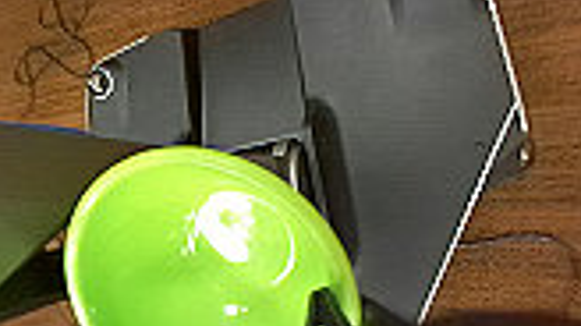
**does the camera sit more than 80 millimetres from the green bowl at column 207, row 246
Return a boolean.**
True

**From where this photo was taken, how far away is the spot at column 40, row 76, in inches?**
35.3 inches.

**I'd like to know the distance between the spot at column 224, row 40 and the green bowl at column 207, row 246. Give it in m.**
0.463 metres.

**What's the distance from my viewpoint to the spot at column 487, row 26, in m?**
0.354 metres.

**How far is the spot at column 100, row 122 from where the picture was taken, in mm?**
570 millimetres.

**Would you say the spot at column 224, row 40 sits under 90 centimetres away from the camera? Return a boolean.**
True

